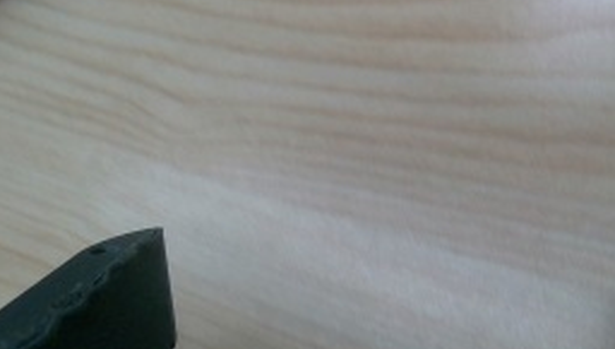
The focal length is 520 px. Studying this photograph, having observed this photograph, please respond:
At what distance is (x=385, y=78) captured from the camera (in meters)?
0.136

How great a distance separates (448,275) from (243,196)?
0.166 feet

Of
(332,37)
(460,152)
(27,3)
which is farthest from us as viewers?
(27,3)

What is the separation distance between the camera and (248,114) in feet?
0.450

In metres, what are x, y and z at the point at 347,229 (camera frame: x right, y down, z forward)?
(0.009, 0.012, 0.116)

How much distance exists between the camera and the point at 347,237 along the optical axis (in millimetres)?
115

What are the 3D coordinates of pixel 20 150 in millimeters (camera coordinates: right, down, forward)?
(-72, -6, 144)

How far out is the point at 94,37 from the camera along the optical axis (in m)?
0.161

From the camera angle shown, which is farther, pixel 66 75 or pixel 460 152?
pixel 66 75

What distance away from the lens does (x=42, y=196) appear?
0.136m

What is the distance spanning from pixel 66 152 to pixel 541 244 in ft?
0.385

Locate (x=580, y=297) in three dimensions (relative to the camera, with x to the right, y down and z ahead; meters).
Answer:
(0.056, 0.025, 0.099)

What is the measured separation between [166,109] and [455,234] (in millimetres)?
80

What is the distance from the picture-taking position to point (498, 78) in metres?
0.130

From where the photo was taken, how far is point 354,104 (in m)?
0.133

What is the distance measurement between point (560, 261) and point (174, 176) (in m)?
0.091

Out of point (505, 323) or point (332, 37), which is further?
point (332, 37)

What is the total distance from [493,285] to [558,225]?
21 mm

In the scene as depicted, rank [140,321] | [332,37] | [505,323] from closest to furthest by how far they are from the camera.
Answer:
[140,321], [505,323], [332,37]

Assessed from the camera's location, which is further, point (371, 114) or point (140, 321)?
point (371, 114)

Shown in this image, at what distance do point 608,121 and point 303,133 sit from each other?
7.4cm

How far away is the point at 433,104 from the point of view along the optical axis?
0.424 feet

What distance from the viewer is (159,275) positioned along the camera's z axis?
8.4 centimetres
